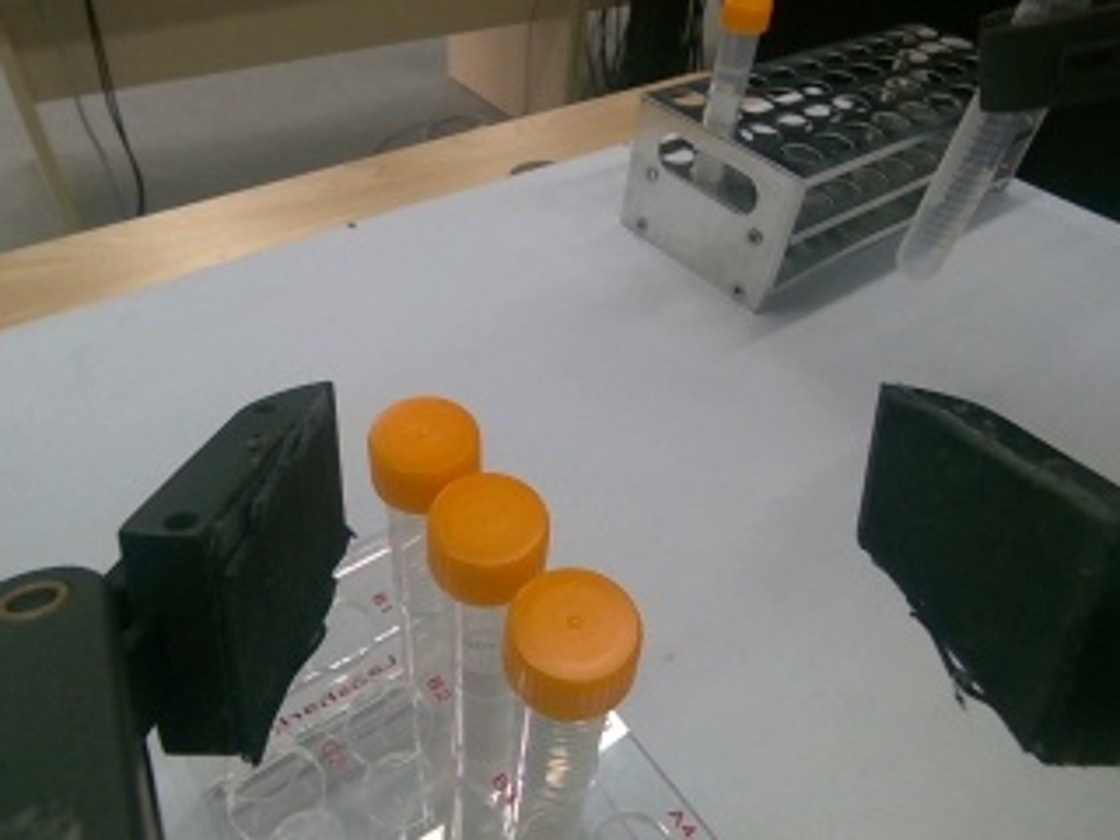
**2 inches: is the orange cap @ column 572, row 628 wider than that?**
No

